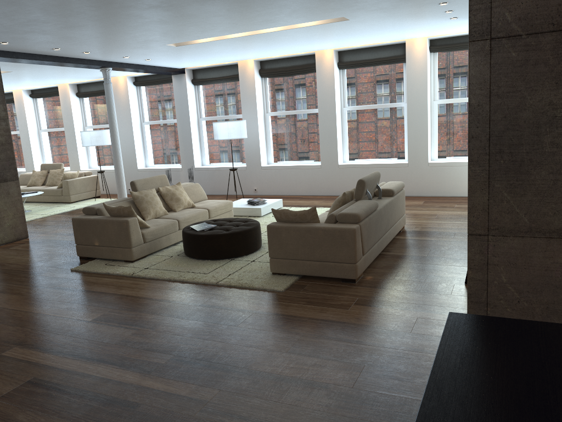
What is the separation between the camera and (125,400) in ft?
10.3

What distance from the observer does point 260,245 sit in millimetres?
6513

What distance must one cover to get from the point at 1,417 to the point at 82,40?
5540 mm

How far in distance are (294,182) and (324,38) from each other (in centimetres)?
343

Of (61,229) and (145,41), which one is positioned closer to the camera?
(145,41)

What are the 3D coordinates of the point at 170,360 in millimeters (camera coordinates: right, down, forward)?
(-819, 1114, 3624)

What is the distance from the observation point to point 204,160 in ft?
39.7

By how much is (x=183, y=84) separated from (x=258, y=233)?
643 centimetres

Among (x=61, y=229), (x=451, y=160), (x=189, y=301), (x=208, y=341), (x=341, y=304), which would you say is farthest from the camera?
(x=451, y=160)

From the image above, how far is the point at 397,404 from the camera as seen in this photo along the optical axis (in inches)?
114

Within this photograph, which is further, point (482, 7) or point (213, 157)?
point (213, 157)

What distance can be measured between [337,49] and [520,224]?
800 centimetres

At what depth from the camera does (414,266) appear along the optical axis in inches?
214

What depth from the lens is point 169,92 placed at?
12.2m

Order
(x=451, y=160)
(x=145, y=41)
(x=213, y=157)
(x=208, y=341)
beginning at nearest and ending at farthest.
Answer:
(x=208, y=341), (x=145, y=41), (x=451, y=160), (x=213, y=157)

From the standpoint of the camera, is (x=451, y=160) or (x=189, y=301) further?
(x=451, y=160)

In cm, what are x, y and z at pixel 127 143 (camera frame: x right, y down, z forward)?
(-399, -174, 1262)

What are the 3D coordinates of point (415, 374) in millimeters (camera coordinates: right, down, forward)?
(886, 1078, 3212)

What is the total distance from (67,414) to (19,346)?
4.38 ft

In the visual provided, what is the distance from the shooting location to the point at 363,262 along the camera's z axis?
5.15 metres

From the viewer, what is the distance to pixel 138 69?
10030 millimetres

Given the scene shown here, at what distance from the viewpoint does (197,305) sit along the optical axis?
15.4 feet

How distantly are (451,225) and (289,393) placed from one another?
4.89 m
